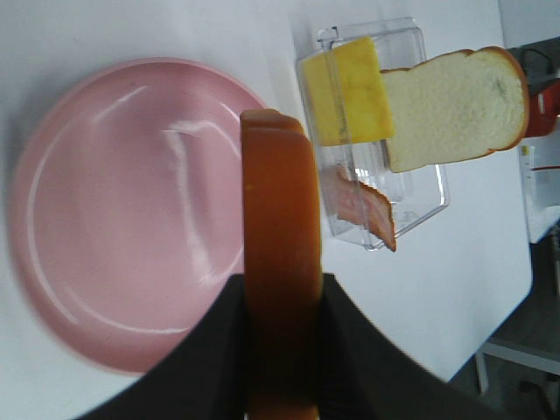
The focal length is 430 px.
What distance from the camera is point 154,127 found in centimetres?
30.7

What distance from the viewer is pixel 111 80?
0.897ft

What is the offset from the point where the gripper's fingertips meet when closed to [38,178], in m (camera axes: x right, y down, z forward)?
(-0.142, -0.039, 0.137)

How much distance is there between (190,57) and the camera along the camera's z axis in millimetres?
333

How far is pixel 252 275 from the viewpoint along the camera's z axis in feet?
0.312

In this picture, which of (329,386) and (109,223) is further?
(109,223)

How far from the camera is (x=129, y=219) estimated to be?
0.972ft

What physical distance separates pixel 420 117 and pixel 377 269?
16.6 centimetres

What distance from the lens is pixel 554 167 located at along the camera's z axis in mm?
1747

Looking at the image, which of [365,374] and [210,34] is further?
[210,34]

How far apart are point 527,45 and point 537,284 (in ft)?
8.336

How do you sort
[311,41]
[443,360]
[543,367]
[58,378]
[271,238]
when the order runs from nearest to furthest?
[271,238], [58,378], [311,41], [443,360], [543,367]

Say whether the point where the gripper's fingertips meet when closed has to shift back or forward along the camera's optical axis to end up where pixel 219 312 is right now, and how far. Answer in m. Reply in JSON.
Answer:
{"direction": "back", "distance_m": 0.027}

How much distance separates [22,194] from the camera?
0.811 ft

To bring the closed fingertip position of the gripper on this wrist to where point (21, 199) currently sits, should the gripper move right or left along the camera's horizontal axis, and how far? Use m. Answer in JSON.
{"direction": "left", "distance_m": 0.145}

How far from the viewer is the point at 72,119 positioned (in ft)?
0.880

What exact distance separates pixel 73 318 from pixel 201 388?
235 mm

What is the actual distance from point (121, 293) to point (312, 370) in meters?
0.226

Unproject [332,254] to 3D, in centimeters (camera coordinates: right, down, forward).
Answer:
(5.4, 6.3, 42.8)

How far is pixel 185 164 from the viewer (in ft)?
1.057

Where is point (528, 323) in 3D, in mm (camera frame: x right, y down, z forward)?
(1510, 800, 2631)

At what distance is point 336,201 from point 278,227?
31.7 centimetres

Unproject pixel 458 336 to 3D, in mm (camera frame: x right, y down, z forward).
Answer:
(238, 192, 575)

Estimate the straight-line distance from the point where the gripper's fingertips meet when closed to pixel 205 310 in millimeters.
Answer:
226

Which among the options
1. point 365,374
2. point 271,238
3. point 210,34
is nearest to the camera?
point 365,374

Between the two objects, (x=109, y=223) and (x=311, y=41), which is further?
(x=311, y=41)

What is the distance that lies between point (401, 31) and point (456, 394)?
40.1 cm
